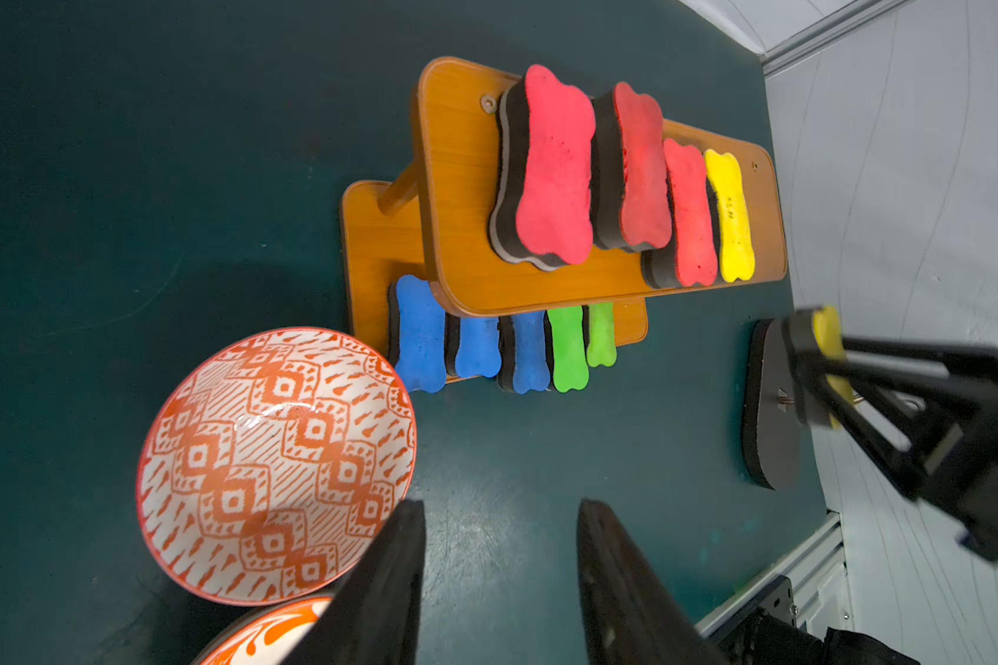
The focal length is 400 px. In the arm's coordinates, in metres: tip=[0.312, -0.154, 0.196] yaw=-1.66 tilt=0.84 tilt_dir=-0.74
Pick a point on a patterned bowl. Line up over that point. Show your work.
Patterned bowl: pixel (279, 455)
Spot straight below the gripper: (343, 433)
Offset right in the picture: about -0.032 m
Offset up in the picture: about -0.009 m
Picture right, in the arm's axes = (cos(yaw), sin(yaw)) = (cos(-1.66), sin(-1.66)) = (-0.089, -0.996)
Picture up, in the arm's axes = (-sin(yaw), cos(yaw)) = (0.996, -0.089)
Move = offset right * picture right + offset up * picture up = -0.032 * (-0.089, -0.996) + (-0.009) * (0.996, -0.089) = (-0.006, 0.033) m
Goal = tip + move = (0.312, -0.154) + (-0.006, 0.033) = (0.306, -0.121) m
Distance to move = sqrt((-0.006)^2 + 0.033^2) = 0.034 m
Lined up before the move (within 0.02 m)? 0.034 >= 0.02, so no
